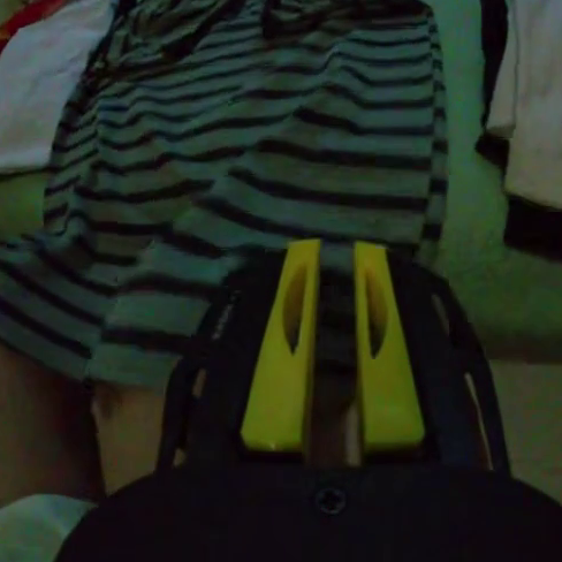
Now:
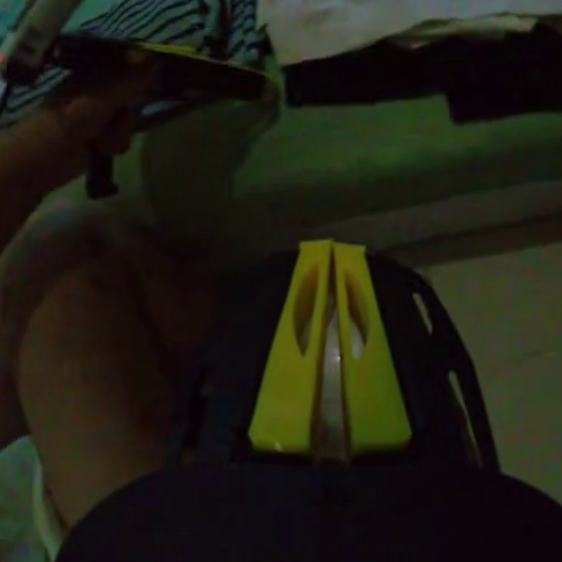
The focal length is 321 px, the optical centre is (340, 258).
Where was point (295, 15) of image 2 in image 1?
[550, 140]
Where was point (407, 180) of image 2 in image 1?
out of view
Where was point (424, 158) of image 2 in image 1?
out of view
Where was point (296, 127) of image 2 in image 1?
[500, 265]
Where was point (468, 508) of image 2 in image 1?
on the gripper
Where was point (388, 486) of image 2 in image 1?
on the gripper
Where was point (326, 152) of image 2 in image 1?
[516, 301]
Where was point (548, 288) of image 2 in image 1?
out of view
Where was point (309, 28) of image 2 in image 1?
[557, 163]
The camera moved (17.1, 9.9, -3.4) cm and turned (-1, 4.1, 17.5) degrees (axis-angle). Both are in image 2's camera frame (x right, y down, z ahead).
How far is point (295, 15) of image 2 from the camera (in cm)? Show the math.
In image 1: (550, 140)
Lens distortion: too large to triangulate
Depth ≈ 28.0 cm
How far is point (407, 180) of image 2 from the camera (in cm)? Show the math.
In image 1: out of view, so can't triangulate
Depth ≈ 35.7 cm
